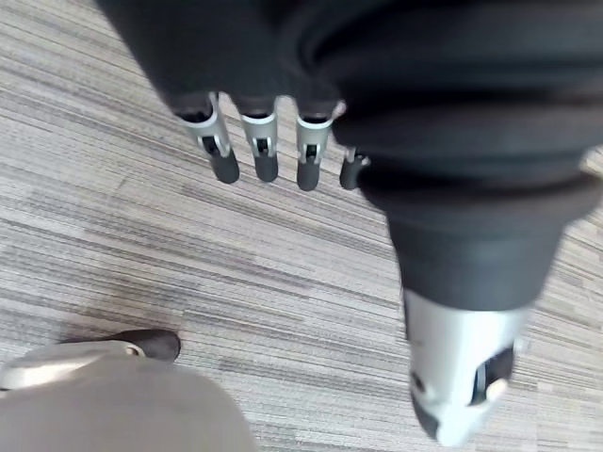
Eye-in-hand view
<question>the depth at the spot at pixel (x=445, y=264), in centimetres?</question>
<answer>I'd estimate 5.7 cm.</answer>
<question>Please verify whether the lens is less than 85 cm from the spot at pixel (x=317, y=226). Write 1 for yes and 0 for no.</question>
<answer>1</answer>
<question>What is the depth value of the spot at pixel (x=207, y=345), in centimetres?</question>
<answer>The camera is 48.6 cm from the spot at pixel (x=207, y=345).</answer>
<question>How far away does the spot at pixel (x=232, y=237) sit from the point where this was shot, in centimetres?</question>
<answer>52.4 cm.</answer>
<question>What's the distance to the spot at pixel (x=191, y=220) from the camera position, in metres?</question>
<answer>0.507 m, roughly.</answer>
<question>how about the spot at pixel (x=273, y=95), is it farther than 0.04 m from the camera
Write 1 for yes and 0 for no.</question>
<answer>1</answer>
